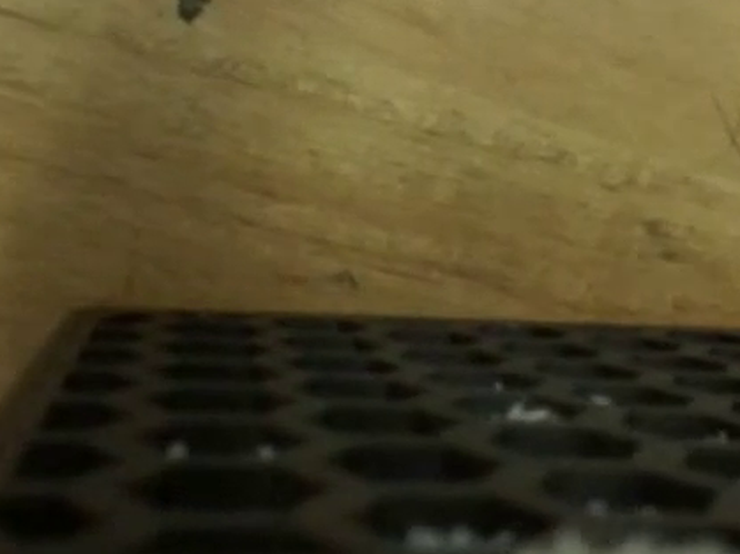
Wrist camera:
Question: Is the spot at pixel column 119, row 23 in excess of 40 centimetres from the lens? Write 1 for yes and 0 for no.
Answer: 0

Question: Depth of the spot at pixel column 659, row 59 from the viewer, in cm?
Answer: Somewhere near 21.0 centimetres.

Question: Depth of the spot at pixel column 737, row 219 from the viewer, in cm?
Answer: Around 21.4 centimetres.

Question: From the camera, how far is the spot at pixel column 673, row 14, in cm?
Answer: Roughly 21.0 centimetres from the viewpoint.

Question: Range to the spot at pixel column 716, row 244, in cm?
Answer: Approximately 21.4 centimetres.

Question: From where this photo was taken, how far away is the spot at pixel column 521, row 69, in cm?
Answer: I'd estimate 20.8 centimetres.

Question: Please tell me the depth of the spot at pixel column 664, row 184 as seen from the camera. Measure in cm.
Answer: The camera is 21.2 centimetres from the spot at pixel column 664, row 184.

